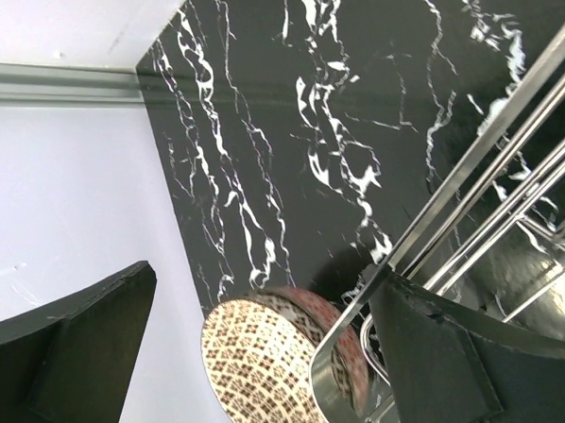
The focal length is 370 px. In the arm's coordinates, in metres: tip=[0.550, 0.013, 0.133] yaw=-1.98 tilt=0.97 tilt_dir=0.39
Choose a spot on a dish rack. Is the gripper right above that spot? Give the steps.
Dish rack: pixel (512, 212)
Where the gripper would land: (396, 218)
Offset right in the picture ≈ 0.060 m
Offset up in the picture ≈ 0.014 m
Picture right, in the arm's axes = (cos(yaw), sin(yaw)) = (cos(-1.98), sin(-1.98)) = (-0.398, -0.917)
Picture up, in the arm's axes = (-sin(yaw), cos(yaw)) = (0.917, -0.398)
Move = offset right × picture right + offset up × picture up = 0.060 × (-0.398, -0.917) + 0.014 × (0.917, -0.398) = (-0.011, -0.061) m
New position = tip + move = (0.550, 0.013) + (-0.011, -0.061) = (0.539, -0.048) m
Distance to move = √((-0.011)² + (-0.061)²) = 0.062 m
Lined up (within 0.02 m)? 0.062 ≥ 0.02, so no
